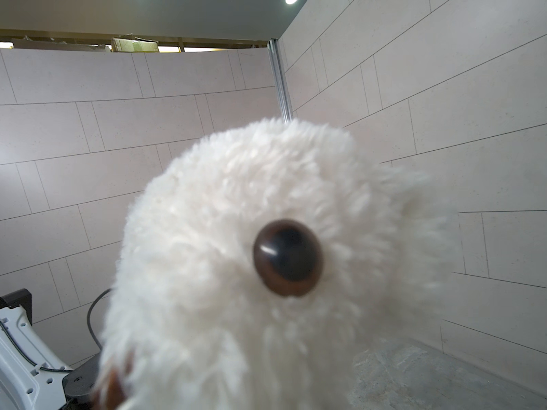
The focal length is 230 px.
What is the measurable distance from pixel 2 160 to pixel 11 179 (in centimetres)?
4.8

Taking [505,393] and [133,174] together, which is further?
[133,174]

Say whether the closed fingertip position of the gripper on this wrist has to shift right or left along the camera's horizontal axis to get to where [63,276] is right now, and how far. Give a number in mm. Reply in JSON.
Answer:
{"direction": "left", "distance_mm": 562}

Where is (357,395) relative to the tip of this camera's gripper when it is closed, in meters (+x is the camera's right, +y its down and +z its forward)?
(0.199, 0.343, 0.424)

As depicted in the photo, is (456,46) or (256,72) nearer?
(456,46)

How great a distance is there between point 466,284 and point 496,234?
0.122 meters

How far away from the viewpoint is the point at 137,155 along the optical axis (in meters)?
0.694

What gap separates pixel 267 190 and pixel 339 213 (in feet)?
0.081

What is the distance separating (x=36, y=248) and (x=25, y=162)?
0.705 ft

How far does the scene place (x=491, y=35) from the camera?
1.550ft

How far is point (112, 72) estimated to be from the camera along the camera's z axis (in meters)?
0.684

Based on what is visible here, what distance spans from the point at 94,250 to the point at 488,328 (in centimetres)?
98.4

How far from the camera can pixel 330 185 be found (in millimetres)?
81

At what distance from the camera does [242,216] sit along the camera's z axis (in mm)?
73

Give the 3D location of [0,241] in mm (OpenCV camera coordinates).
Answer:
(-690, 82, 503)

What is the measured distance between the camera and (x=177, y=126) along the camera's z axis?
77.1cm

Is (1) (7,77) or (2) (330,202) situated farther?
(1) (7,77)

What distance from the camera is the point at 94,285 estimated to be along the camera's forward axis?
0.592 metres

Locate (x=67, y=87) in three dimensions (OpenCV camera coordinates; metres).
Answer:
(-0.589, -0.314, 0.618)

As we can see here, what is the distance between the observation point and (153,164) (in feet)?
2.349

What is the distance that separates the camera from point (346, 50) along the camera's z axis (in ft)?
2.360

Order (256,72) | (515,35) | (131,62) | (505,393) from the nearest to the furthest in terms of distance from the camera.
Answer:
1. (515,35)
2. (505,393)
3. (131,62)
4. (256,72)

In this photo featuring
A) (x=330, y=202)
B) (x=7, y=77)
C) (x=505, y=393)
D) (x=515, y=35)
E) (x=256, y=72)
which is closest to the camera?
(x=330, y=202)

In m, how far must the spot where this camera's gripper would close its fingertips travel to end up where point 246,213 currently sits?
0.057

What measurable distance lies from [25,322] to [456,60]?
0.848 m

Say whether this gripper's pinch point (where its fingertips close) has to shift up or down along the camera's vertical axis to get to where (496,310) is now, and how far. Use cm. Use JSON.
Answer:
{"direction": "down", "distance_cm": 15.0}

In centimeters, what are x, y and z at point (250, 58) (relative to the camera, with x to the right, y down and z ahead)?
(-10.0, -54.3, 95.3)
